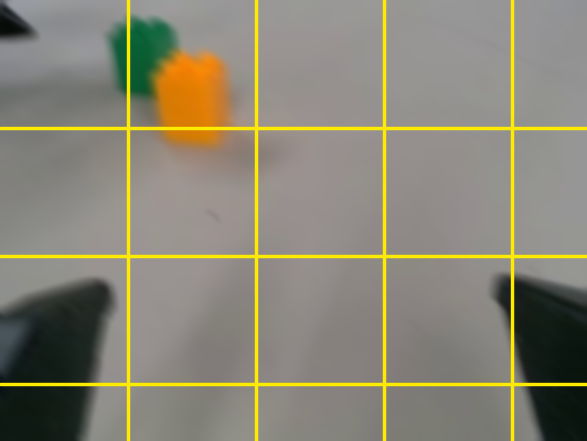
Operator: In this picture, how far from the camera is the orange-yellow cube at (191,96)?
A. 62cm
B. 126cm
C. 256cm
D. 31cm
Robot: D
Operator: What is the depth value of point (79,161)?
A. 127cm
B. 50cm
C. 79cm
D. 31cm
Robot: D
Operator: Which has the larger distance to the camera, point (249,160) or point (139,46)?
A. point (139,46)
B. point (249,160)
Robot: A
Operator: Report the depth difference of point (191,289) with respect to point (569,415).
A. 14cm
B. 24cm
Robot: A
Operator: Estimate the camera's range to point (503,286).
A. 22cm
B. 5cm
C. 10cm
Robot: C
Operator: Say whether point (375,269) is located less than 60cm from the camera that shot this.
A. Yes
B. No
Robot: A
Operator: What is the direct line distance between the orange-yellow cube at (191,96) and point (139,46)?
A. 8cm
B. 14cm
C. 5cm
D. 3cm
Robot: A
